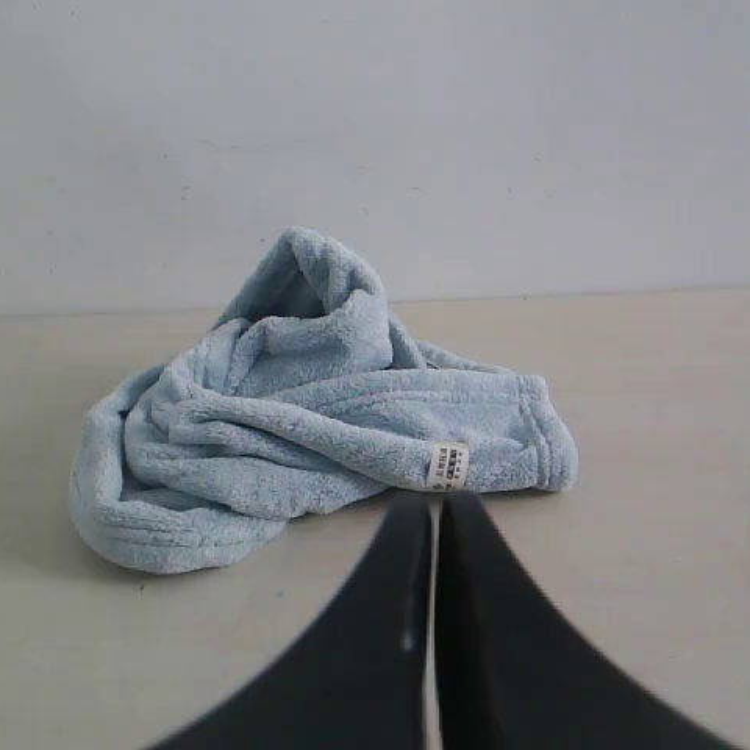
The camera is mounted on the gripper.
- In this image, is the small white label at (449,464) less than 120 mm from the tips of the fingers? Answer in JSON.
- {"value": false}
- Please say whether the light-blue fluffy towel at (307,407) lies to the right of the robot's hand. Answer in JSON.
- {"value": false}
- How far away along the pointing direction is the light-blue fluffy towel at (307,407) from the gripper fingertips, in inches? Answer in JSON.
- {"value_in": 11.3}
